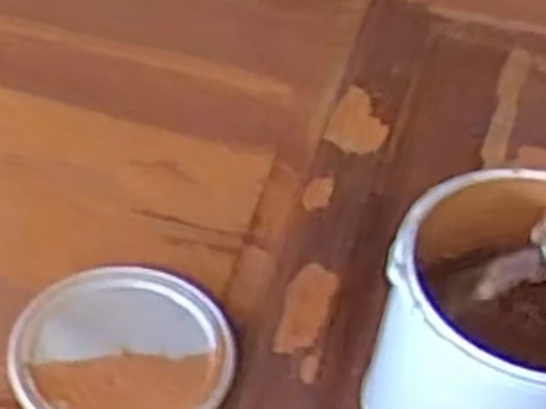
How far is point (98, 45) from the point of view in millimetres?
1121

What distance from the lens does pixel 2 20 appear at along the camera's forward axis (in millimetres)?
1133

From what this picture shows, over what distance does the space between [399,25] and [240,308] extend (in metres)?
0.438

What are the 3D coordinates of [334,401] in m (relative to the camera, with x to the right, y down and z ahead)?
(0.049, 0.157, 0.824)

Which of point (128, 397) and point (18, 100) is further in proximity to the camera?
point (18, 100)

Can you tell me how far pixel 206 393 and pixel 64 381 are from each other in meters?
0.114

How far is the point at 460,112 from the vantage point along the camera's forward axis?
3.594ft

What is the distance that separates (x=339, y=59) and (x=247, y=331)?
1.270 feet

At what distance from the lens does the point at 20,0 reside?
114.6 cm

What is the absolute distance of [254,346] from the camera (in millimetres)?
853

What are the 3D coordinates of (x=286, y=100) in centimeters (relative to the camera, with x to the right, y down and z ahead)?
(1.3, -11.0, 110.1)

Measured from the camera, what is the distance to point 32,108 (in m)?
1.046

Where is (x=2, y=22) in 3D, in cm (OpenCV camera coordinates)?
(-29.9, -20.2, 113.1)

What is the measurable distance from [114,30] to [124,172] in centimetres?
23.1

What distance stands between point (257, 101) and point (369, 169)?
0.154m

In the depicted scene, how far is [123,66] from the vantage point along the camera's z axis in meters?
1.101

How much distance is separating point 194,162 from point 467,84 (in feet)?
1.053

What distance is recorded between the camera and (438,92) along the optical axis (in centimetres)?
111.0

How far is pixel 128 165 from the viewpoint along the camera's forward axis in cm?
97.4
